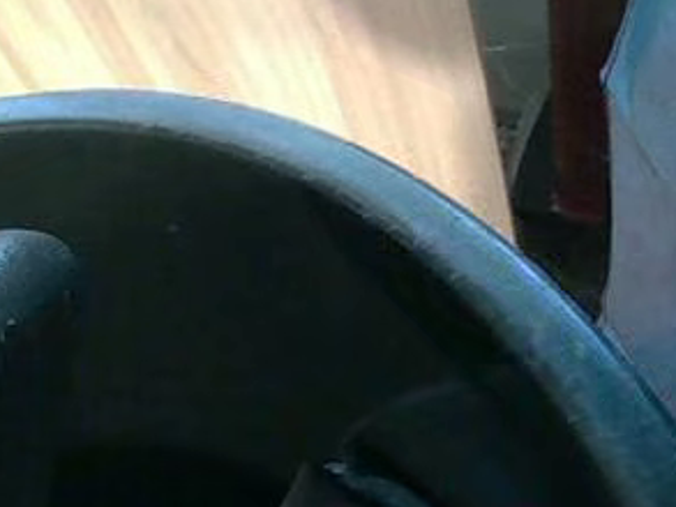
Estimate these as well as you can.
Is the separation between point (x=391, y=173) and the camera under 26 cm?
yes
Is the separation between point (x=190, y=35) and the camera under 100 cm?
yes
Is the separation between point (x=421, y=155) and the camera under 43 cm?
no
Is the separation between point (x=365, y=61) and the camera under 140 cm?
yes
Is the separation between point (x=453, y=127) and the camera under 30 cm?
no
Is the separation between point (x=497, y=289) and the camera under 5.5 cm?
no
